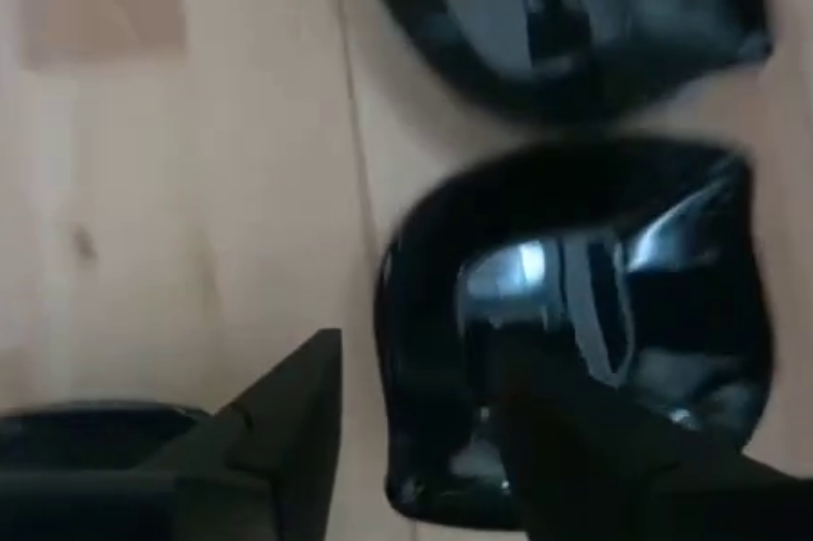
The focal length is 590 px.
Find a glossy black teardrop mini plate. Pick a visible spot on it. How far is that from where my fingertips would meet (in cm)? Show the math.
Where the fingertips would meet: at (417, 354), depth ≈ 10.9 cm
Glossy black teardrop mini plate: at (581, 240), depth ≈ 13.3 cm
Ahead = object depth − fingertip depth = 13.3 − 10.9 = 2.4 cm
Right of the fingertips ≈ 3.9 cm
Down from the fingertips ≈ -2.1 cm
Straight-line distance = √(ahead² + right² + down²) = √(2.4² + 3.9² + (-2.1)²) = 5.0 cm
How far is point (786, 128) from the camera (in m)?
0.160
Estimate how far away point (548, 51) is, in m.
0.141
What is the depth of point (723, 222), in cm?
13.4
